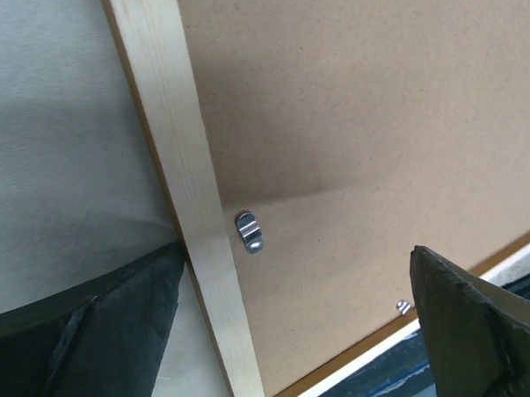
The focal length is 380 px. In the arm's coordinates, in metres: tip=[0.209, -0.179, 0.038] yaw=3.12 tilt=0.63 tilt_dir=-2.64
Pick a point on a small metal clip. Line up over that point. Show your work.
Small metal clip: at (247, 225)
Going straight down, the gripper lands at: (269, 222)
Gap right in the image: about -0.010 m
Gap up in the image: about 0.002 m
Image right, in the arm's axes = (cos(yaw), sin(yaw)) = (cos(3.12), sin(3.12)) = (-1.000, 0.022)
Image up, in the arm's axes = (-sin(yaw), cos(yaw)) = (-0.022, -1.000)
Move = gap right * image right + gap up * image up = -0.010 * (-1.000, 0.022) + 0.002 * (-0.022, -1.000) = (0.010, -0.002) m
New position = tip + move = (0.209, -0.179) + (0.010, -0.002) = (0.219, -0.181) m
Length of the move = sqrt(0.010^2 + (-0.002)^2) = 0.010 m
Lined up before moving (within 0.02 m)? 0.010 < 0.02, so yes
